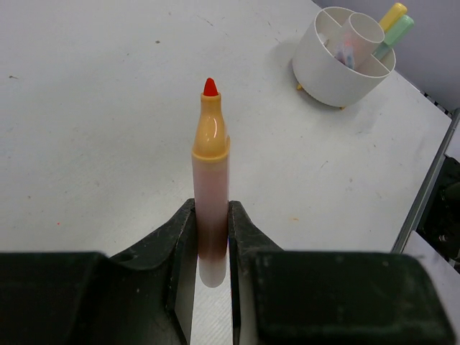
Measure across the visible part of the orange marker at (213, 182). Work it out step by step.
Actual size ~ 1.4 cm
Edge pixels: (193, 182), (228, 183)
Size in pixels = sqrt((228 - 193)**2 + (183 - 182)**2) = 35 px
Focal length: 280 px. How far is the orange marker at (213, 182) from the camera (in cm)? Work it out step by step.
Distance = focal length * actual size / size in pixels = 280 * 1.4 / 35 = 11.2 cm
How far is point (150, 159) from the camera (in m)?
0.36
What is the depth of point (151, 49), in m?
0.44
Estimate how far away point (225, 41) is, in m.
0.49
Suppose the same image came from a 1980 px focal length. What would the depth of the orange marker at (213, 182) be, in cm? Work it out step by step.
Distance = focal length * actual size / size in pixels = 1980 * 1.4 / 35 = 79.2 cm
